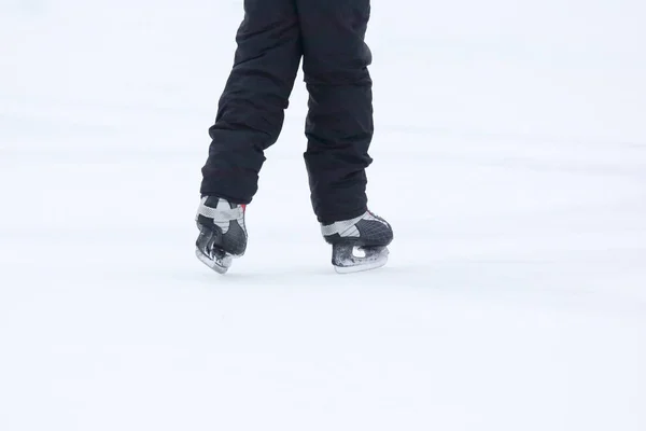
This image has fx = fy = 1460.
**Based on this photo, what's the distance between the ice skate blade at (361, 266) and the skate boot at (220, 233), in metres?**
0.45 meters

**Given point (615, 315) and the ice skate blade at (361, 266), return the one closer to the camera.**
point (615, 315)

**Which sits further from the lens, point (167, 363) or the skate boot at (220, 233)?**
the skate boot at (220, 233)

